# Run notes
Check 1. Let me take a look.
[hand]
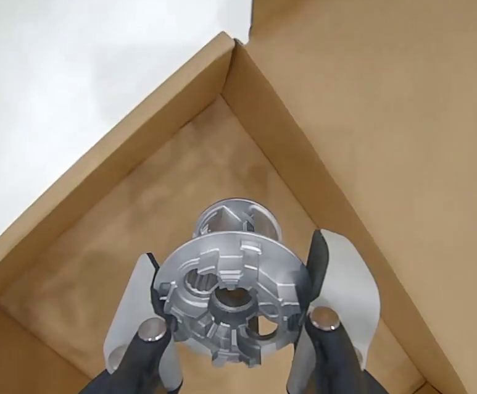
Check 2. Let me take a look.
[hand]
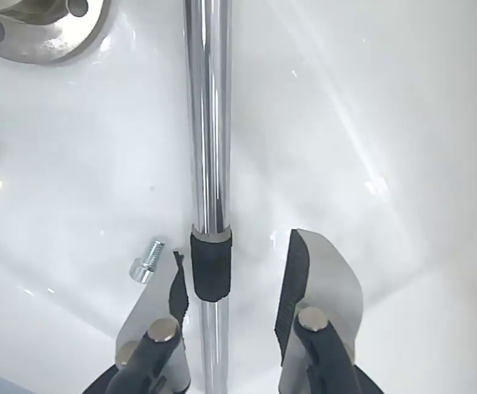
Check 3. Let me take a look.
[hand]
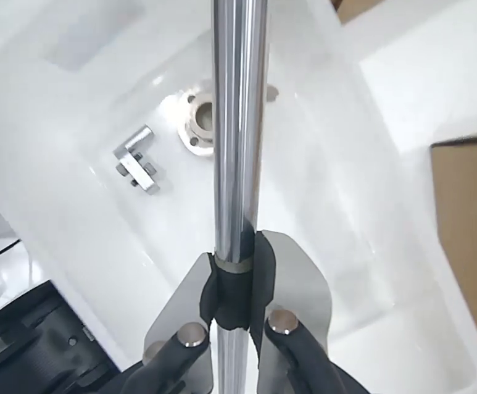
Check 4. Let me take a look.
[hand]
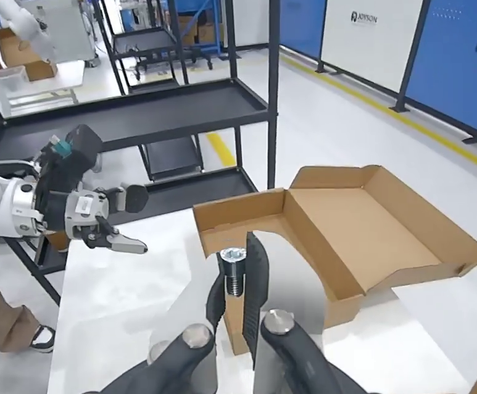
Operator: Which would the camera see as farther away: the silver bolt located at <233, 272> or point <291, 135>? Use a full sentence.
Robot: In terms of distance to the camera, between the silver bolt located at <233, 272> and point <291, 135> the larger belongs to point <291, 135>.
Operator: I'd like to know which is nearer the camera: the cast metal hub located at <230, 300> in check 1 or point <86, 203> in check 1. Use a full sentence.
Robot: Of the cast metal hub located at <230, 300> in check 1 and point <86, 203> in check 1, the lower depth value goes to the cast metal hub located at <230, 300> in check 1.
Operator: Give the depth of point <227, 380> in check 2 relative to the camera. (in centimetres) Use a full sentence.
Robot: Measured from the camera, point <227, 380> in check 2 is 18.9 cm away.
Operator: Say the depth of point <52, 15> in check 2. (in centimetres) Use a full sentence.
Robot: The range from the camera to point <52, 15> in check 2 is 10.2 cm.
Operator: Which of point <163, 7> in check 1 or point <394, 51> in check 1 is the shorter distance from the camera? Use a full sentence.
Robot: Comparing point <163, 7> in check 1 and point <394, 51> in check 1, the smaller distance from the camera belongs to point <394, 51> in check 1.
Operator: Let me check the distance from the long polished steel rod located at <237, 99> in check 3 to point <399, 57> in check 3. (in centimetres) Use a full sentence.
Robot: The Euclidean distance from the long polished steel rod located at <237, 99> in check 3 to point <399, 57> in check 3 measures 19.3 cm.
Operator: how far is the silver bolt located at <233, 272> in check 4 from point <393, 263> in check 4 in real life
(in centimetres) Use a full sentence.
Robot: Measured point to point, point <393, 263> in check 4 and the silver bolt located at <233, 272> in check 4 are 46.1 cm apart.
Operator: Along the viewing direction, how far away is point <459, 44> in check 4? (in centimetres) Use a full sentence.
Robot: In camera coordinates, point <459, 44> in check 4 has a depth of 184.3 cm.
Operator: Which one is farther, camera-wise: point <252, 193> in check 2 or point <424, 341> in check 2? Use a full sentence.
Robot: Comparing point <252, 193> in check 2 with point <424, 341> in check 2, the object at greater depth is point <424, 341> in check 2.
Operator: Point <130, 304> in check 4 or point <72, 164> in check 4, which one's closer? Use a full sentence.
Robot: Of point <72, 164> in check 4 and point <130, 304> in check 4, the camera is closer to point <72, 164> in check 4.
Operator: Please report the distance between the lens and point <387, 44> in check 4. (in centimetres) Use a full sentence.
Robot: The z-distance from the camera to point <387, 44> in check 4 is 240.1 cm.
